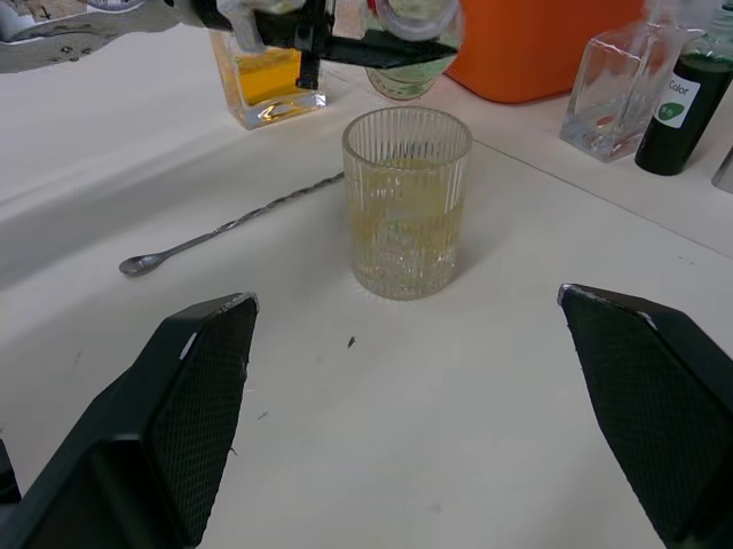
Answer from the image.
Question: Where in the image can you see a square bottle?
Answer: column 269, row 77

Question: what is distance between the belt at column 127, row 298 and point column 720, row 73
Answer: I can't see the belt here.

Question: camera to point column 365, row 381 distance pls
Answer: Somewhere near 9.3 inches.

